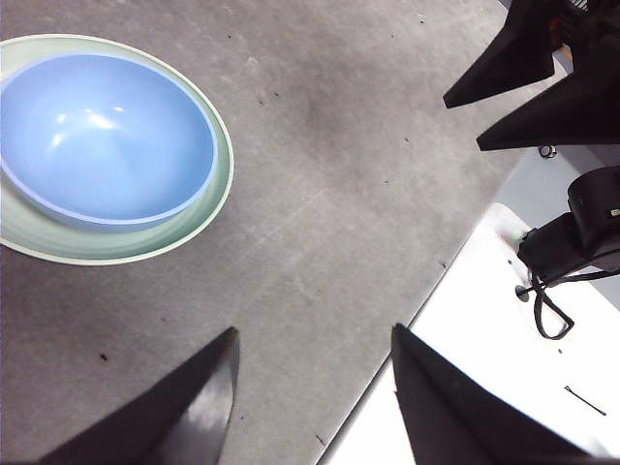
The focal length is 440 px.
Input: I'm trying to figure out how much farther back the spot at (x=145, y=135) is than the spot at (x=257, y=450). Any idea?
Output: 2.4 inches more distance.
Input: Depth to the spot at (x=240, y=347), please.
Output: It's about 12.7 inches away.
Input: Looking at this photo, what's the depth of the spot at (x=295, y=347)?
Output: Approximately 13.5 inches.
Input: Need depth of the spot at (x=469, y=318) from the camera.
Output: 17.2 inches from the camera.
